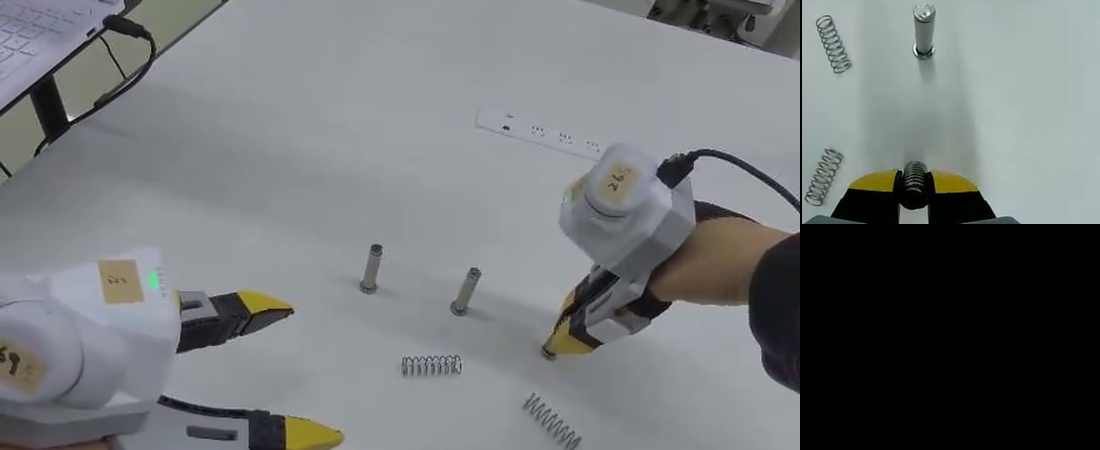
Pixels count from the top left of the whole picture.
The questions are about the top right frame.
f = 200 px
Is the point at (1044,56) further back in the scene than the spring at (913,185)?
yes

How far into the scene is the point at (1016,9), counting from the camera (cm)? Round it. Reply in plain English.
The camera is separated from the point at (1016,9) by 17 cm.

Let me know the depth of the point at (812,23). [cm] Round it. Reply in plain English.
The camera sees the point at (812,23) at a depth of 14 cm.

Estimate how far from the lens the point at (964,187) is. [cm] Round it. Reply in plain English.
The estimated depth of the point at (964,187) from the camera is 10 cm.

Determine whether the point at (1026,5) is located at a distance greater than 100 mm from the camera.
yes

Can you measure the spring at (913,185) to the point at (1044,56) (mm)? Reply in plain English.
The estimated distance from the point at (1044,56) to the spring at (913,185) is 151 mm.

